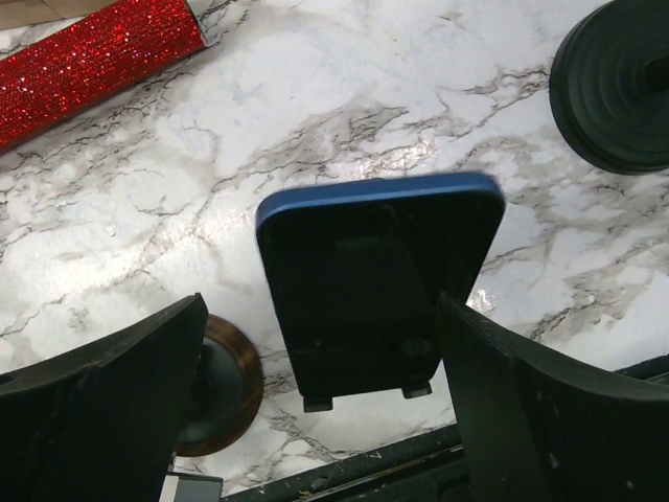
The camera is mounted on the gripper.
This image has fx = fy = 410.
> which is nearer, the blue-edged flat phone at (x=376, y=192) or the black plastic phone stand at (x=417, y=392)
blue-edged flat phone
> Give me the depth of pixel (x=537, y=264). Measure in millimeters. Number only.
270
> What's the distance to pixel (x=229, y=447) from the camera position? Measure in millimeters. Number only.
269
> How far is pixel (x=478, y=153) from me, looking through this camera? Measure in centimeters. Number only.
26.7
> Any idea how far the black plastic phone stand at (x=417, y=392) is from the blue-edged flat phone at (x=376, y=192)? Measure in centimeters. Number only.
14.8
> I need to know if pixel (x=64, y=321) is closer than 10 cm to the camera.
no
